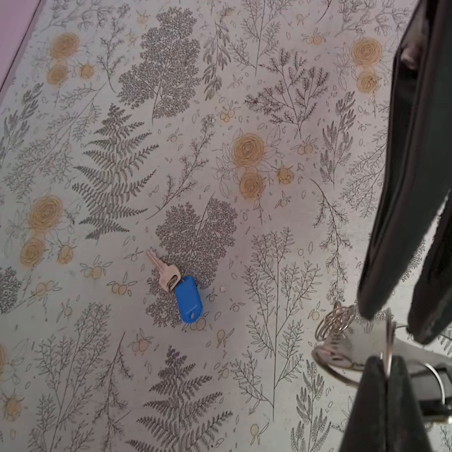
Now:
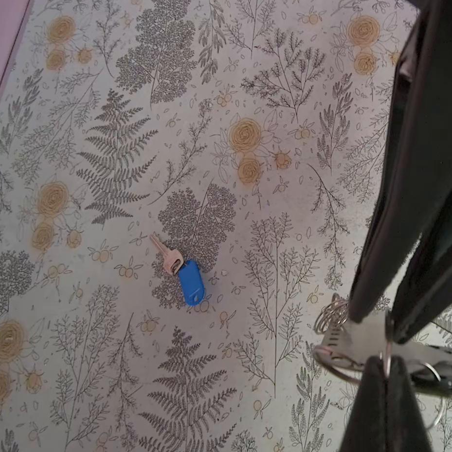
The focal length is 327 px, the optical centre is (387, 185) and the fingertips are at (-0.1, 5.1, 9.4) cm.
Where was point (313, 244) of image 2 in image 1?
[315, 259]
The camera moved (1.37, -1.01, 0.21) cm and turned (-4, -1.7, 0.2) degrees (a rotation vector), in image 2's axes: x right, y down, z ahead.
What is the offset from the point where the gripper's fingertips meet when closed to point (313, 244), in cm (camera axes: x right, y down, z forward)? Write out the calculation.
In image 1: (315, 259)
Lens distortion: small
Without the rotation = (315, 259) rotated by (4, 1.7, -0.2) degrees = (326, 235)
Parallax in x = 326 - 313 = 13 px
Pixels from centre = 326 - 387 = -61 px
Depth = (focal length × move right - pixels from centre × move ahead) / parallax = (327 × 1.37 - (-61) × 0.21) / 13 = (447.99 - (-12.81)) / 13 = 460.8 / 13 = 35.4 cm
Right of the camera ≈ -8.1 cm
Down from the camera ≈ 6.0 cm
From the fingertips = (right, down, depth) - fingertips = (-8.1, 6.0, 35.4) - (-0.1, 5.1, 9.4) = (-8.0, 0.9, 26.0) cm
Between the fingers? no
